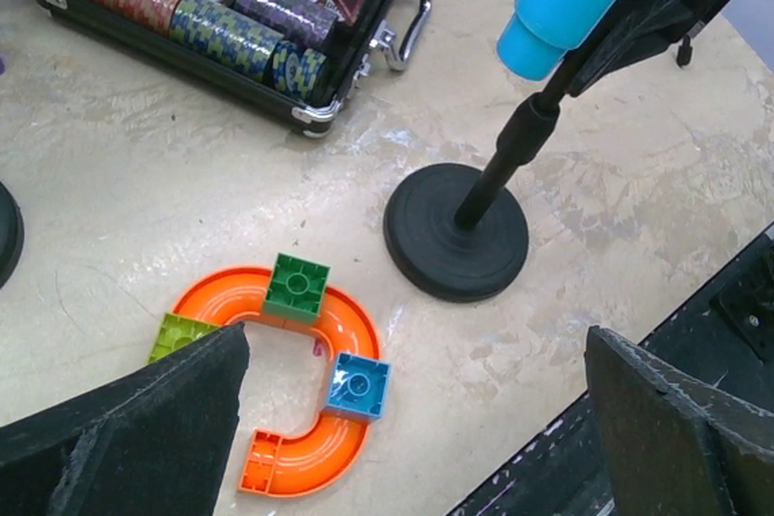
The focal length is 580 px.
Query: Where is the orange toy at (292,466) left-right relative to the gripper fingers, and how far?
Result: left: 7.7 cm
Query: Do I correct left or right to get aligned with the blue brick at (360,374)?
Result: left
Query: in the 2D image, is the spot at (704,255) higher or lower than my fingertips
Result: higher
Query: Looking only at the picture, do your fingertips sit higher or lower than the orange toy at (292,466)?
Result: higher
